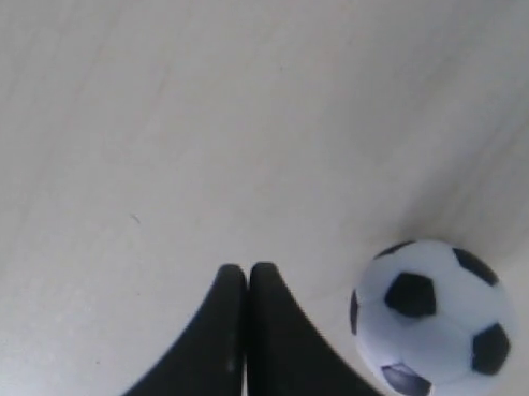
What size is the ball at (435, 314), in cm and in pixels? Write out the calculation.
True size ≈ 3.3 cm
Opposite edges: (395, 391), (468, 252)
Apparent size = √((468 - 395)² + (391 - 252)²) = 157 px
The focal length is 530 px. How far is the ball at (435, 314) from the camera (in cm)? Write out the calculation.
Depth = focal length · true size / apparent size = 530 · 3.3 / 157 = 11.1 cm
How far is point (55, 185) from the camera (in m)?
0.14
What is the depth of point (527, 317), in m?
0.14
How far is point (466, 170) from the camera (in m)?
0.12
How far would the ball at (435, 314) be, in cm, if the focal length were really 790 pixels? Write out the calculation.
Depth = focal length · true size / apparent size = 790 · 3.3 / 157 = 16.6 cm
